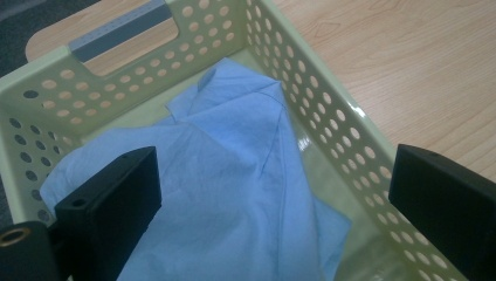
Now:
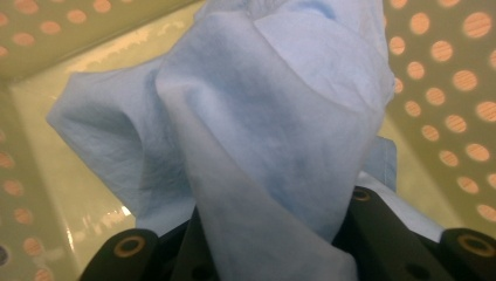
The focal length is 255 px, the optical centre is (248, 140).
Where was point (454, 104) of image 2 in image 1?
[335, 137]
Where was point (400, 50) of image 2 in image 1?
[307, 105]
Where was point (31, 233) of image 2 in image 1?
hidden
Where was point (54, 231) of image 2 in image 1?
hidden
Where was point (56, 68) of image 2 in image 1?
[106, 125]
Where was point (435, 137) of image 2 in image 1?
[336, 156]
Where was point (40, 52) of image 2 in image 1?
[98, 117]
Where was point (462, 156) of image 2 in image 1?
[348, 166]
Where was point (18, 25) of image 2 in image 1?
[89, 105]
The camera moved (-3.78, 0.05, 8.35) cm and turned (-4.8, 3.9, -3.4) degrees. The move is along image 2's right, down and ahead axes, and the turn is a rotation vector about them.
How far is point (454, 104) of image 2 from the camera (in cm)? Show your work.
In image 1: (335, 137)
Lens distortion: small
Corrected for the turn = (335, 137) rotated by (4.8, -3.9, 3.4) degrees = (317, 120)
Disparity in x = 317 - 454 = -137 px
Pixels from centre = 317 - 248 = 69 px
Depth = (focal length · move right - pixels from centre · move ahead) / disparity = (255 · (-3.78) - 69 · 8.35) / (-137) = (-963.9 - 576.15) / (-137) = -1540.05 / (-137) = 11.2 cm
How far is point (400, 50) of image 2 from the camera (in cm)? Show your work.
In image 1: (307, 105)
Lens distortion: small
Corrected for the turn = (307, 105) rotated by (4.8, -3.9, 3.4) degrees = (292, 87)
Disparity in x = 292 - 400 = -108 px
Pixels from centre = 292 - 248 = 44 px
Depth = (focal length · move right - pixels from centre · move ahead) / disparity = (255 · (-3.78) - 44 · 8.35) / (-108) = (-963.9 - 367.4) / (-108) = -1331.3 / (-108) = 12.3 cm
